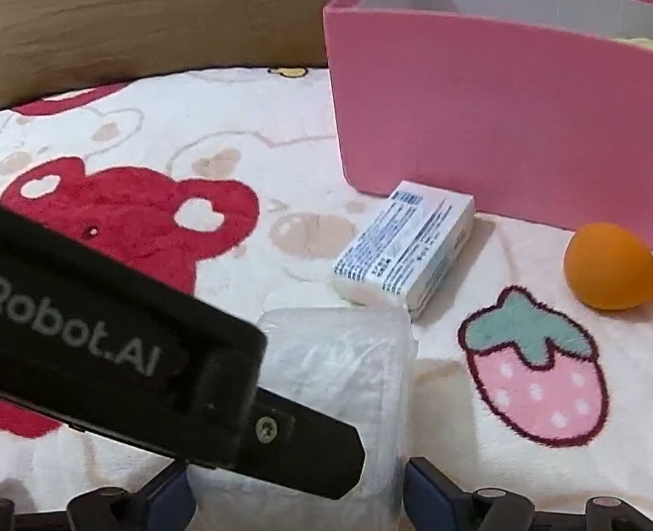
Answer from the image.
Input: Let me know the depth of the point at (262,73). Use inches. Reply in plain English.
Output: Along the camera's viewing axis, the point at (262,73) is 17.7 inches out.
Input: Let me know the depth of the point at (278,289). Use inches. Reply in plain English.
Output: Along the camera's viewing axis, the point at (278,289) is 9.8 inches out.
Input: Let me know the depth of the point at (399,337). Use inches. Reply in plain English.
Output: Along the camera's viewing axis, the point at (399,337) is 5.9 inches out.
